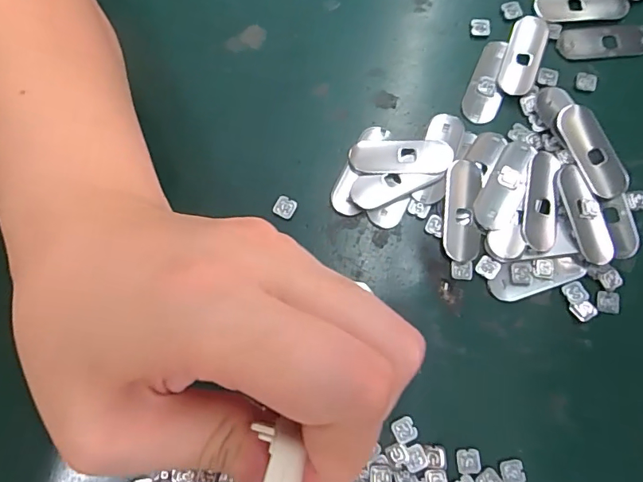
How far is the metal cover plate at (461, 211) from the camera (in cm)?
23.0
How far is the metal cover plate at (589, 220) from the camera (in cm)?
22.9
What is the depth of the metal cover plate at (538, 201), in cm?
22.9
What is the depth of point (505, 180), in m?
0.230
